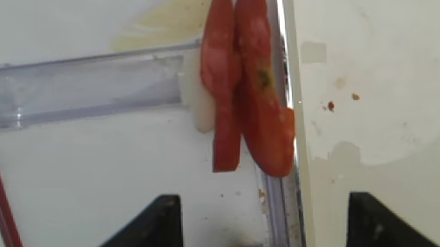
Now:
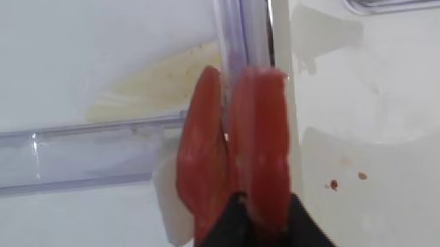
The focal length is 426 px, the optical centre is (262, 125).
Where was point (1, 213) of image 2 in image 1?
[31, 142]
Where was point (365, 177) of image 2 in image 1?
[357, 98]
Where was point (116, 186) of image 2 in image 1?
[137, 113]
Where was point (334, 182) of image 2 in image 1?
[331, 103]
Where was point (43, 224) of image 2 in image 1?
[69, 153]
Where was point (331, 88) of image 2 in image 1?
[325, 14]
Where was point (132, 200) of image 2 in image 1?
[151, 126]
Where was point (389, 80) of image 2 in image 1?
[375, 6]
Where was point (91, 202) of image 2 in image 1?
[114, 129]
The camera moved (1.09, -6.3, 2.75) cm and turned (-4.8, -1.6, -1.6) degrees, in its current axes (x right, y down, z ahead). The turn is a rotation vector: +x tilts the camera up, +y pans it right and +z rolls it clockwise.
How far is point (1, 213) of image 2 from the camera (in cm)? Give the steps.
In image 1: (31, 142)
Lens distortion: small
Without the rotation = (31, 142) rotated by (4.8, 1.6, 1.6) degrees = (46, 100)
Shift in y = 100 − 213 = -113 px
Pixels from centre = 100 − 125 = -25 px
Depth = (focal length × move down − pixels from centre × move ahead) / shift = (426 × (-6.3) − (-25) × 2.75) / (-113) = (-2683.8 − (-68.75)) / (-113) = -2615.05 / (-113) = 23.1 cm
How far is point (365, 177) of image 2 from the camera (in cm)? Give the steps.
In image 1: (357, 98)
Lens distortion: small
Without the rotation = (357, 98) rotated by (4.8, 1.6, 1.6) degrees = (372, 64)
Shift in y = 64 − 177 = -113 px
Pixels from centre = 64 − 125 = -61 px
Depth = (focal length × move down − pixels from centre × move ahead) / shift = (426 × (-6.3) − (-61) × 2.75) / (-113) = (-2683.8 − (-167.75)) / (-113) = -2516.05 / (-113) = 22.3 cm
